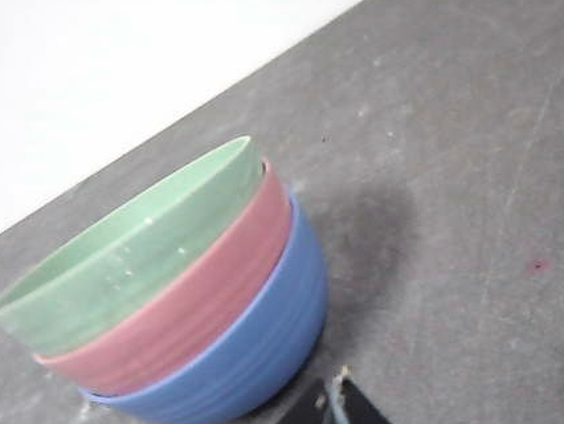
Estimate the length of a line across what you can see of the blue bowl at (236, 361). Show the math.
Actual span: about 11.7 cm
Edge pixels: (148, 420), (322, 257)
Apparent span = sqrt((322 - 148)^2 + (420 - 257)^2) = 238 px
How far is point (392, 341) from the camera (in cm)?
30.2
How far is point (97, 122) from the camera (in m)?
0.817
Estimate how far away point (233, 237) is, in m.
0.251
